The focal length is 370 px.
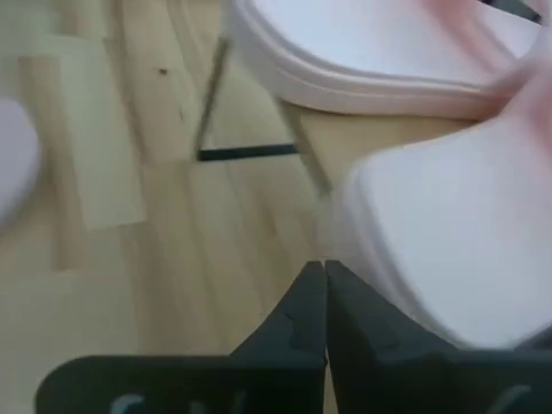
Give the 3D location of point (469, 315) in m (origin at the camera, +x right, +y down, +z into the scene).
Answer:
(0.055, 0.031, 0.102)

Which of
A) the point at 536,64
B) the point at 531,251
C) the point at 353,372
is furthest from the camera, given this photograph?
the point at 536,64

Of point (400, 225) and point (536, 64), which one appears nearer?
point (400, 225)

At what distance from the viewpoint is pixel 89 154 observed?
11.49 inches

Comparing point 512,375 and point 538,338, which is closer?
point 512,375

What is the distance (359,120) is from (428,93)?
0.116 feet

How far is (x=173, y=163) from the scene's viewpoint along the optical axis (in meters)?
0.311

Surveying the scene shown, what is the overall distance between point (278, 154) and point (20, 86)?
0.219 meters

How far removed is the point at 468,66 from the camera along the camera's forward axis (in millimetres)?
189

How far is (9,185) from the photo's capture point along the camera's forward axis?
23.6 centimetres

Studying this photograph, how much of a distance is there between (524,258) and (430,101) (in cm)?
9.0

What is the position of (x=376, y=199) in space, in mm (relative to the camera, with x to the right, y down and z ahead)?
(31, -2, 113)

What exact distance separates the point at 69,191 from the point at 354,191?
23.3 cm

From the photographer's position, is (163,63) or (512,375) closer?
(512,375)

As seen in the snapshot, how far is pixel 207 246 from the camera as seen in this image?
28.0 centimetres

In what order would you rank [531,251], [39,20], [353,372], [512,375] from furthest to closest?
[39,20], [531,251], [353,372], [512,375]

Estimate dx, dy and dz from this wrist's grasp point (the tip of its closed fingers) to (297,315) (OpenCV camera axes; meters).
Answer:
(-0.011, 0.002, -0.038)

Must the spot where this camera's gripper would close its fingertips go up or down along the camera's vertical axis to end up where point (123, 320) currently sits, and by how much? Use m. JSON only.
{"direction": "down", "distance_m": 0.052}

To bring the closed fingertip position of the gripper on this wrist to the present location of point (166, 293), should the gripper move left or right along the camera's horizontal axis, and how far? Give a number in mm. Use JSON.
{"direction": "left", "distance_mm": 89}

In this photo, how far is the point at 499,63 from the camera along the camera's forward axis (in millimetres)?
197

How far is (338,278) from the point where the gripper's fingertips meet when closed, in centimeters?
1.8

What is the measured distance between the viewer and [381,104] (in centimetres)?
17.2

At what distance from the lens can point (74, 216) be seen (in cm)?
26.3

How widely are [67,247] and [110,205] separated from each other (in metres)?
0.042

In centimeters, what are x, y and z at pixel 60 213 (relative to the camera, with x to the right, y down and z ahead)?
(-14.9, 0.4, 26.1)

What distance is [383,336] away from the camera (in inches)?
2.47

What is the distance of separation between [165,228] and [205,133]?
4.04 inches
